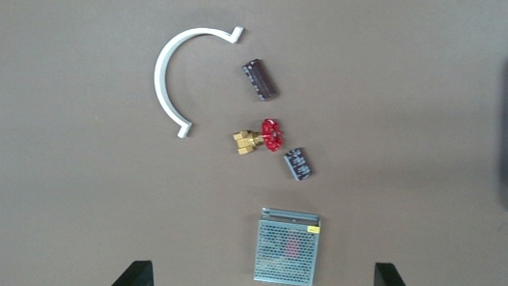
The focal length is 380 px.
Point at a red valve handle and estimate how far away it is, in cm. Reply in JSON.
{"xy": [271, 134], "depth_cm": 57.1}
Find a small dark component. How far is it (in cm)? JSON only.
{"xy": [255, 70], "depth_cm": 57.7}
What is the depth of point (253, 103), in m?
0.610
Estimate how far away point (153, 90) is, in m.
0.615
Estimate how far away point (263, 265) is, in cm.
62.2
